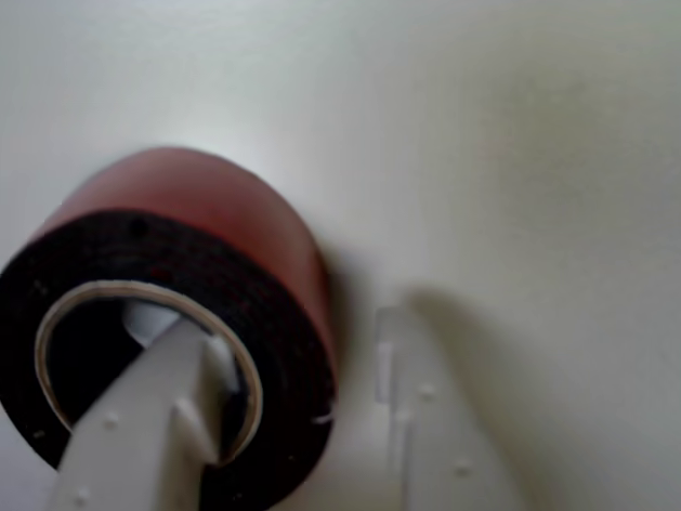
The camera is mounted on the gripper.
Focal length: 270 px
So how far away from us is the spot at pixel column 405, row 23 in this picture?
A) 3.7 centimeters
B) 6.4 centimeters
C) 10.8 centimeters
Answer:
C
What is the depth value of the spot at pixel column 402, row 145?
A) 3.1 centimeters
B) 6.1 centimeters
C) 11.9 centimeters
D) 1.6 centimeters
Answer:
C
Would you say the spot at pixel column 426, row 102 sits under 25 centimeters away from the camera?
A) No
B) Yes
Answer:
B
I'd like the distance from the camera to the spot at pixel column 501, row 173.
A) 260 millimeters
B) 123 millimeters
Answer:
B
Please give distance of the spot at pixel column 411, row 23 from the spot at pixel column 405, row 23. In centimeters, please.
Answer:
0.3 centimeters.
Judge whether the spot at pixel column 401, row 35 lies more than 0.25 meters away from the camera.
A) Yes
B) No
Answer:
B
